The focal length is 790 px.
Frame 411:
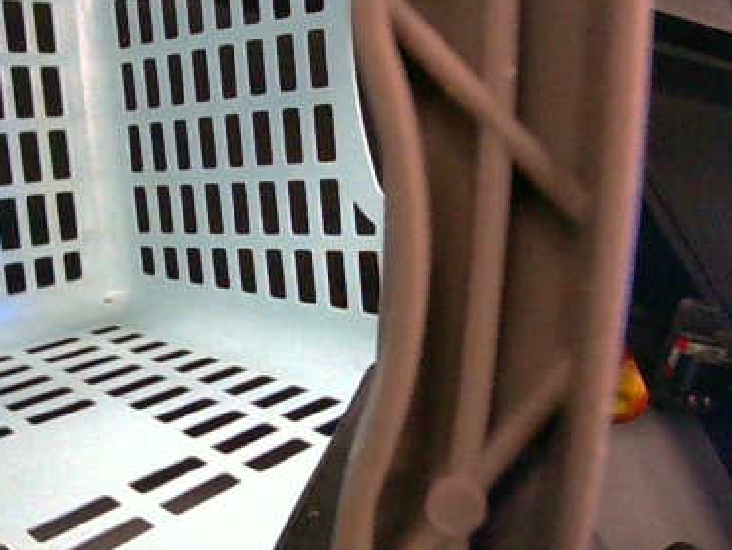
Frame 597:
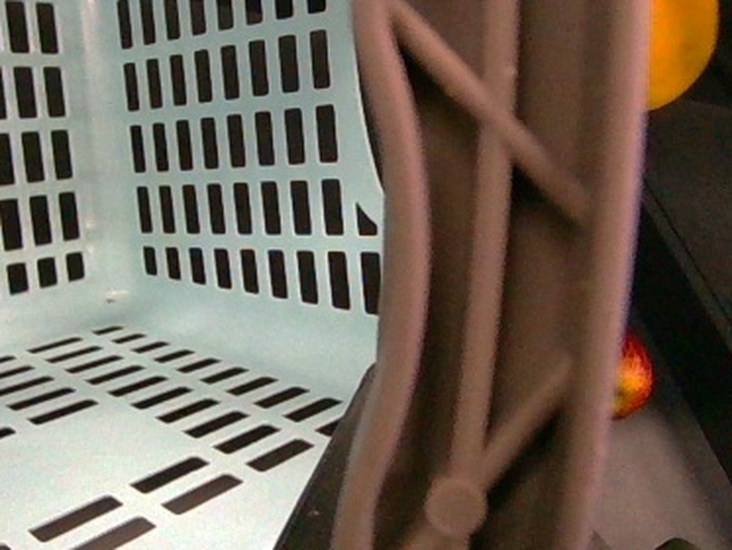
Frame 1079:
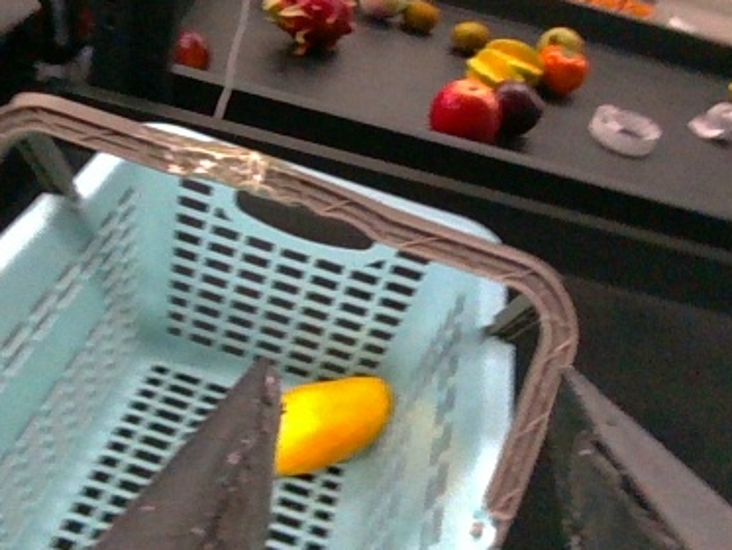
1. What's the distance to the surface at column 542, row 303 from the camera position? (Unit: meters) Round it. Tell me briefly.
Roughly 0.33m from the viewpoint.
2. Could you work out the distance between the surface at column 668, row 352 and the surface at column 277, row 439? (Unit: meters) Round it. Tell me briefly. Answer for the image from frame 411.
approx 0.39m
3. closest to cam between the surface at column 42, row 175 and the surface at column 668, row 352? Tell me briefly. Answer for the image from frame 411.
The surface at column 42, row 175 is nearer.
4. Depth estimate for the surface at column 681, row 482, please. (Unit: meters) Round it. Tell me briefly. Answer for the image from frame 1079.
0.08m from the camera.
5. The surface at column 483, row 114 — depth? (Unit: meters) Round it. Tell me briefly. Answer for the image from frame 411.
About 0.07m from the camera.
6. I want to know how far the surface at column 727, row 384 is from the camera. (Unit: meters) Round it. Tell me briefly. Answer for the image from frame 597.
That's 0.76m.
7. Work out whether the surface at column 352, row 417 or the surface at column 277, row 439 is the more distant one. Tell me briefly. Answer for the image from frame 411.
The surface at column 277, row 439, it's more distant.
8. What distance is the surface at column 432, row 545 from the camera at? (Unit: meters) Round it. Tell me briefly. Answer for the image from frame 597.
Around 0.07m.
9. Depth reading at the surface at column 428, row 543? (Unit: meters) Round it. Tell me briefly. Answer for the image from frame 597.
Depth: 0.07m.
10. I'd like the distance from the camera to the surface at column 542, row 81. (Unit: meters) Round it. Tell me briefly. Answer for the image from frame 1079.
1.31m, roughly.
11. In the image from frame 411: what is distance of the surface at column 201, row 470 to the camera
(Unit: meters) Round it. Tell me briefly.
Close to 0.23m.
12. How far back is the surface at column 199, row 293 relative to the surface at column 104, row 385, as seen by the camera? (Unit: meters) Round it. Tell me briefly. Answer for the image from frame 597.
Roughly 0.05m.
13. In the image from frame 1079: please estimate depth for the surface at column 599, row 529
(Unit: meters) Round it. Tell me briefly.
About 0.07m from the camera.
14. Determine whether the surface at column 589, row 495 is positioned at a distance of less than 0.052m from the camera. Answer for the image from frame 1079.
no
